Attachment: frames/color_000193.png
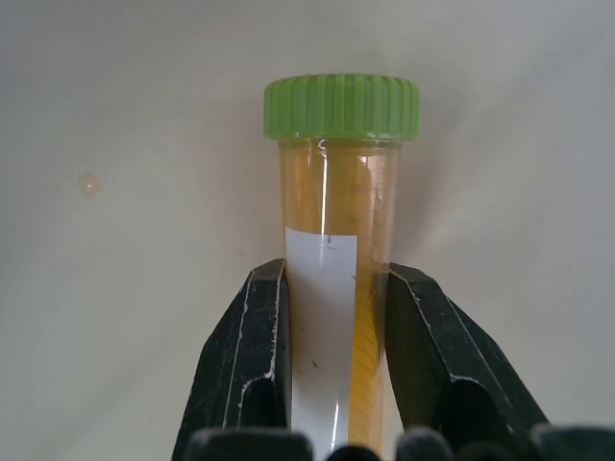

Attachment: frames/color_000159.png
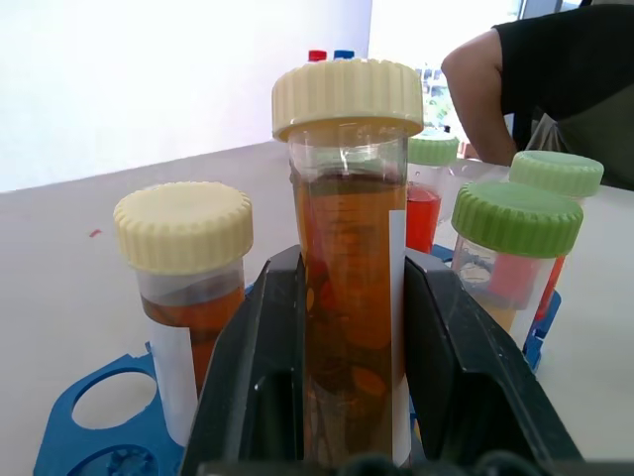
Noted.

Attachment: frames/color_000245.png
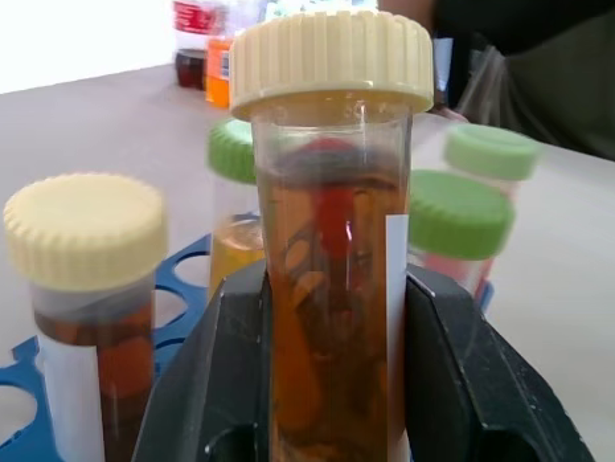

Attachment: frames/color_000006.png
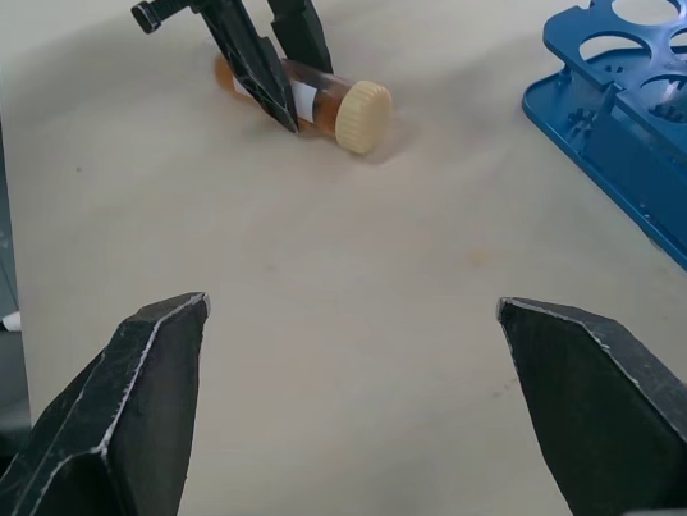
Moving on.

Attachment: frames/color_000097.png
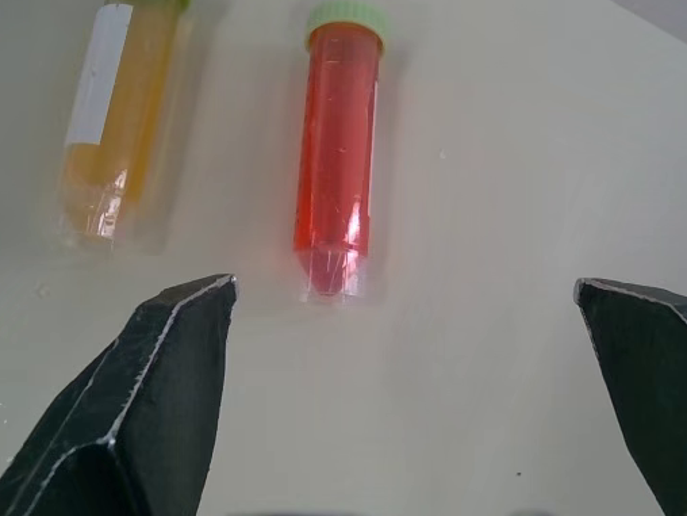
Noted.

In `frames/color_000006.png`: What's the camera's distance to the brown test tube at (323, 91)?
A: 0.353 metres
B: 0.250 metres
B
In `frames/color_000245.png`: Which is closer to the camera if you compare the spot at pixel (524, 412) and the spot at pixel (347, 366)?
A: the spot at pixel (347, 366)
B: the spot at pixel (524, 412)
B
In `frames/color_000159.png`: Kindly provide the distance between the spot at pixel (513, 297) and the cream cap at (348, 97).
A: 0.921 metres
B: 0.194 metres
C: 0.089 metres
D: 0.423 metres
C
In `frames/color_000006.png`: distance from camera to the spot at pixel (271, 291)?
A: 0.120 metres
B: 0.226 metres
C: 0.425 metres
B
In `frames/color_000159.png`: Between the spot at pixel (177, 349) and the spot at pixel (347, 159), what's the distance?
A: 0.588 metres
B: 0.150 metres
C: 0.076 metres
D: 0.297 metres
C
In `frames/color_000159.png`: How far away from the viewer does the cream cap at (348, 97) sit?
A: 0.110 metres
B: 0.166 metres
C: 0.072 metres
C
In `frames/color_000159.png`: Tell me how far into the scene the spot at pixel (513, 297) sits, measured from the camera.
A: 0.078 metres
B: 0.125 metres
B
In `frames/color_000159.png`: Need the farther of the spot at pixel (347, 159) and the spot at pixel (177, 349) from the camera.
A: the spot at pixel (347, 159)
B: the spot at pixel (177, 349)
B
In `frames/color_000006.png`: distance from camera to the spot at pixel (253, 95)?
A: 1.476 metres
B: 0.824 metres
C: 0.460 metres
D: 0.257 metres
D
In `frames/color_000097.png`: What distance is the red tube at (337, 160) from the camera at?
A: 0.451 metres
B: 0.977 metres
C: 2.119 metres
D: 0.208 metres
D
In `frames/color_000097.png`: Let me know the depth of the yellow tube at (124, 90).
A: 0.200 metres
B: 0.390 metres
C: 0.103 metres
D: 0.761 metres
A
